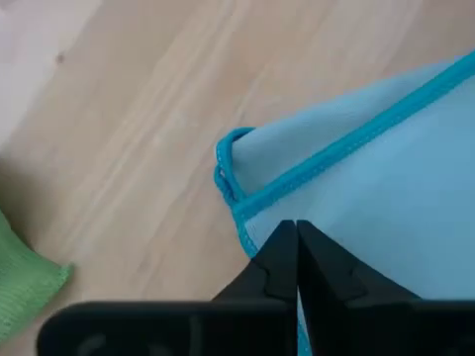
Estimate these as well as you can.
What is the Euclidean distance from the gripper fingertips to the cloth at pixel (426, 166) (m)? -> 0.058 m
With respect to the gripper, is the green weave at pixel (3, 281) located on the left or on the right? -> left
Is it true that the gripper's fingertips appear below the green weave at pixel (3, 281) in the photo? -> no
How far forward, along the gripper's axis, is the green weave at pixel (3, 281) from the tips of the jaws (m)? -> 0.009 m
